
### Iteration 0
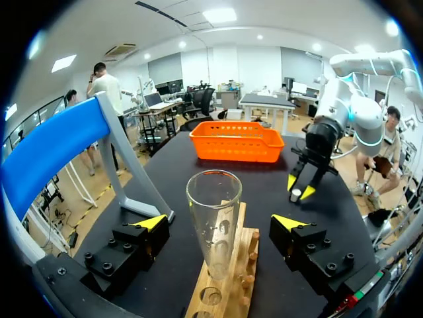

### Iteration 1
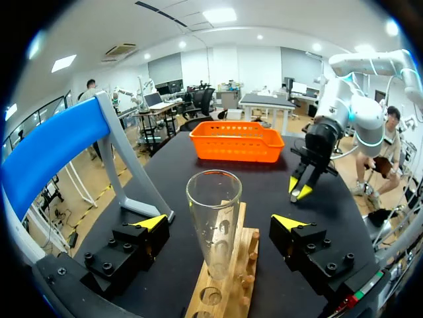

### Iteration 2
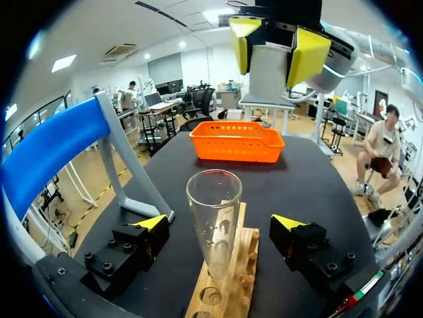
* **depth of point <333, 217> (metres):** 0.23
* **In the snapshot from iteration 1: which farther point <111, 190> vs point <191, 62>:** point <191, 62>
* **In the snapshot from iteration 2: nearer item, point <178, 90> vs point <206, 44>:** point <206, 44>
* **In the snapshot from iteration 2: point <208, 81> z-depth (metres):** 4.58
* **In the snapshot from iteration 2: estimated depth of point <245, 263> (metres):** 0.18
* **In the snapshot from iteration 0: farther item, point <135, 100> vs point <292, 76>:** point <292, 76>
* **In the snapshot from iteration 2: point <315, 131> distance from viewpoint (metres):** 1.92
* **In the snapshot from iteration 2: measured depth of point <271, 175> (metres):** 0.38
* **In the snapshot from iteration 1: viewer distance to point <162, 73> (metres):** 4.64
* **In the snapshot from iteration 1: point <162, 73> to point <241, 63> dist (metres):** 3.29
